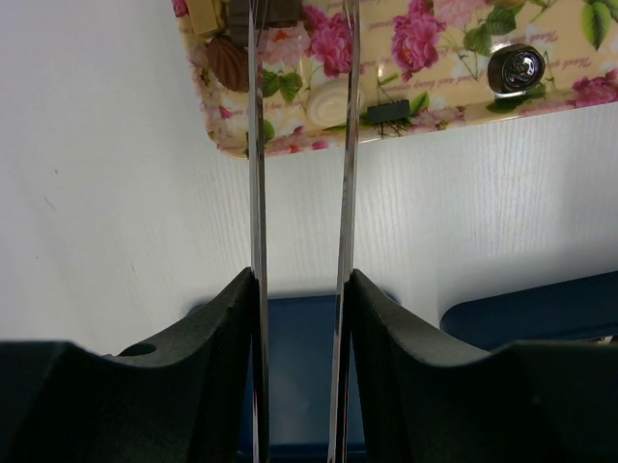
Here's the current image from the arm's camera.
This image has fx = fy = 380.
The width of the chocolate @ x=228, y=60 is 1 in.
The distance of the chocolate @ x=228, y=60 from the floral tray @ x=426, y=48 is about 5 in.
